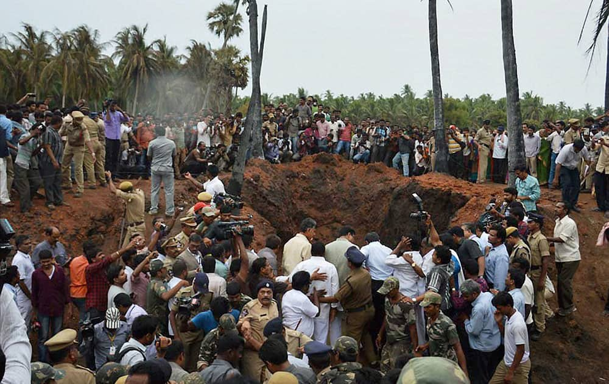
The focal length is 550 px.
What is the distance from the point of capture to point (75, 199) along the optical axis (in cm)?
1244

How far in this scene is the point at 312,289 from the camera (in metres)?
7.50

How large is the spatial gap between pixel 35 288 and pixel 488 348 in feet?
20.4

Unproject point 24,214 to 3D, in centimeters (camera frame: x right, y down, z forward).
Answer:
(-578, 46, 1130)

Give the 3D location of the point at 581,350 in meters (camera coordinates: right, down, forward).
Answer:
(4.73, 2.70, 9.33)

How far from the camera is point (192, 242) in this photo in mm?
7559

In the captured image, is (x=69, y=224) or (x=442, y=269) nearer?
(x=442, y=269)

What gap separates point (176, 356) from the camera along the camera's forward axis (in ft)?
16.1

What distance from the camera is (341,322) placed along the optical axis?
26.1 feet

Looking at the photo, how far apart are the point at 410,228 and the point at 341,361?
39.5 ft

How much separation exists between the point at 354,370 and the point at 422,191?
466 inches

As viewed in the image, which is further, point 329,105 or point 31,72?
point 329,105

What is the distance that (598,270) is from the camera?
10.9 meters

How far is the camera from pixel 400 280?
7.85 m

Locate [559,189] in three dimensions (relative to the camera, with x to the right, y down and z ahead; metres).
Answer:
(6.85, -0.07, 14.70)

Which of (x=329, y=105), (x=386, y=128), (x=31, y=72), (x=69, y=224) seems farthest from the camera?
(x=329, y=105)

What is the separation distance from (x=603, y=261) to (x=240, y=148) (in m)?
9.84

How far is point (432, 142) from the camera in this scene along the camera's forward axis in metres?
18.5

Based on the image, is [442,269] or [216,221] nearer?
[442,269]

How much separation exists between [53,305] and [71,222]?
4.35 metres

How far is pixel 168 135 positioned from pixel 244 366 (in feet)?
34.1

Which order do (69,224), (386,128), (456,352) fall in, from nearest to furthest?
(456,352) → (69,224) → (386,128)

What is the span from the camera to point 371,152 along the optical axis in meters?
19.7
